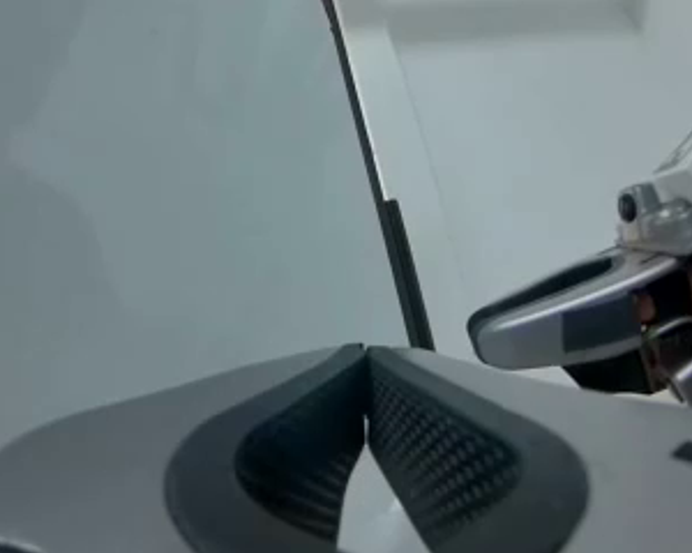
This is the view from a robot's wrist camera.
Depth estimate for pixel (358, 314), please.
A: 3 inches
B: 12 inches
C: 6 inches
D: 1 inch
B
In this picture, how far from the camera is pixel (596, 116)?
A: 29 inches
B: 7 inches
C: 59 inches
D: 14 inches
A
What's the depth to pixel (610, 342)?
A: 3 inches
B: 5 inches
B
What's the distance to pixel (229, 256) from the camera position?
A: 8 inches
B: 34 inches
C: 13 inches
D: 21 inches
A
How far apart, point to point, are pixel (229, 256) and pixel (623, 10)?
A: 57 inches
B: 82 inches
A
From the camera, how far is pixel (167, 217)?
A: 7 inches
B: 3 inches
A
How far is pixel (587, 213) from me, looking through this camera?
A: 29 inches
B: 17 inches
A
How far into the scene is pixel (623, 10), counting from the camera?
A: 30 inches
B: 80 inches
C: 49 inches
A
